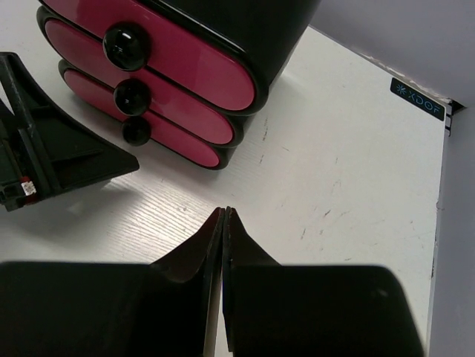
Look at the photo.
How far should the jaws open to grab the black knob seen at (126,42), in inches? ~1.2 inches.
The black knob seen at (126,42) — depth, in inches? ~7.3 inches.
